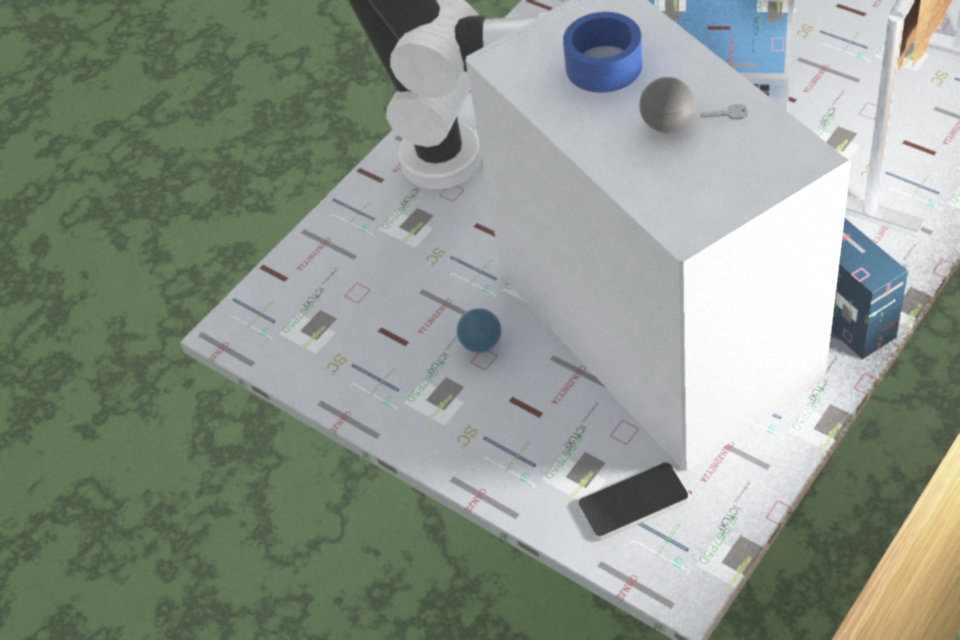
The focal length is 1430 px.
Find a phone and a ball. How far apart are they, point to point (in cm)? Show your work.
Phone: pixel (633, 500), depth: about 193.7 cm
Ball: pixel (667, 104), depth: about 170.1 cm
Offset across the image: about 49.9 cm
Depth offset = 193.7 - 170.1 = 23.6 cm
Distance = sqrt(offset across the image^2 + depth offset^2) = sqrt(49.9^2 + 23.6^2) = 55.2 cm
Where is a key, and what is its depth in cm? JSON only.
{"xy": [731, 112], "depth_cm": 175.5}
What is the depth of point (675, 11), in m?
2.38
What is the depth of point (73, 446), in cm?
299.9
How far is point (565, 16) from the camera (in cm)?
190.8
